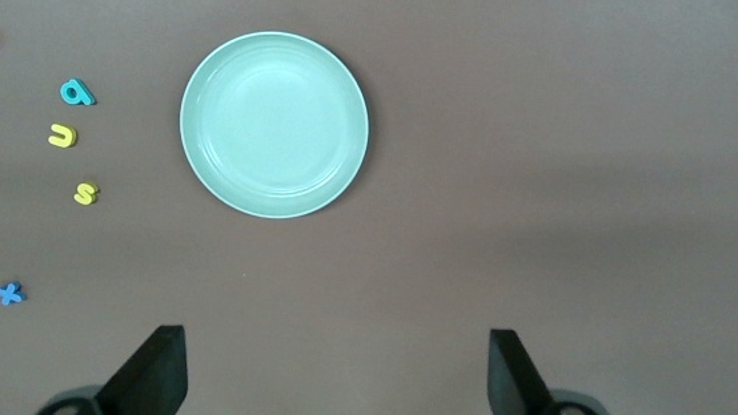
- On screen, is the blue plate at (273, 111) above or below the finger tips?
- Above
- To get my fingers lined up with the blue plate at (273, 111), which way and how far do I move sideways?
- Left by 9.7 centimeters
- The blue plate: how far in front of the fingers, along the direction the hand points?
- Around 40.6 centimeters
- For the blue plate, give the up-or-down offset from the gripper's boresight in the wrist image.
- Up by 6.0 centimeters
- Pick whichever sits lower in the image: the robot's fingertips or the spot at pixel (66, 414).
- The spot at pixel (66, 414)
